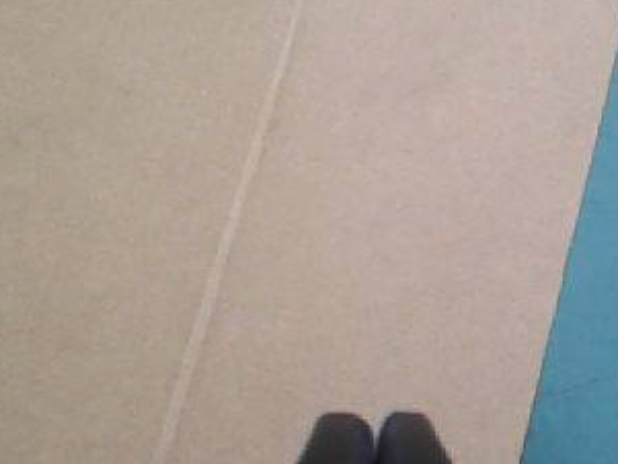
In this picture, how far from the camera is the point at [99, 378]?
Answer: 29.7 centimeters
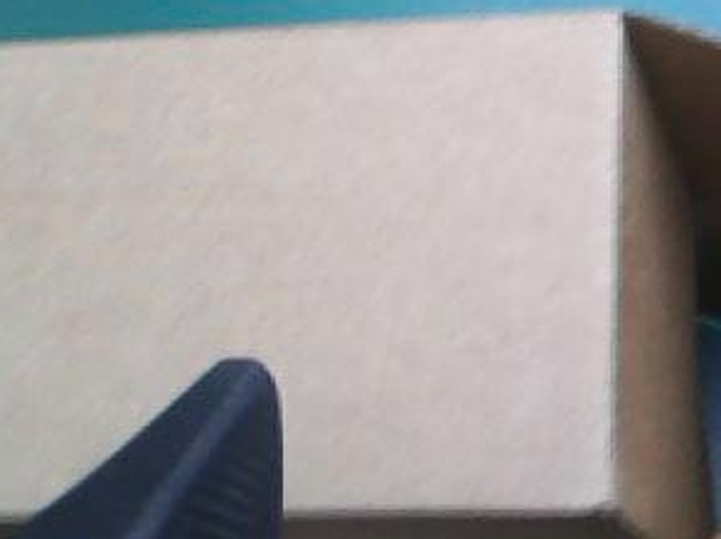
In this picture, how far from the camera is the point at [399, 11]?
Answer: 47.0 centimeters
